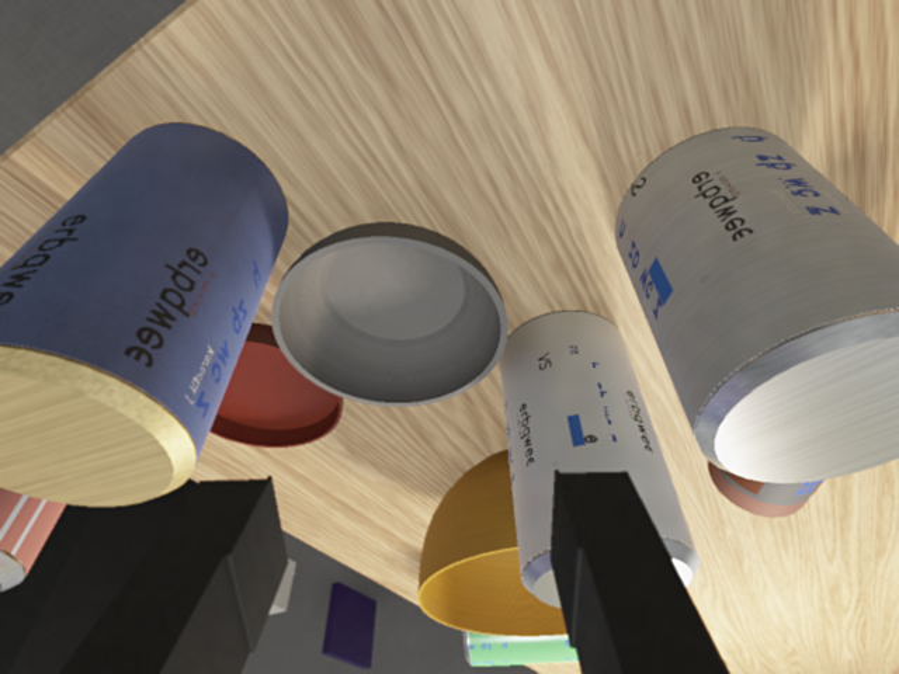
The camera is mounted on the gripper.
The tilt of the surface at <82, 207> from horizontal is 90 degrees.
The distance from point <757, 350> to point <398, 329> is 16.4 centimetres.
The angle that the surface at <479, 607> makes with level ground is 86 degrees.
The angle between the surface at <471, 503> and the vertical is 12 degrees.
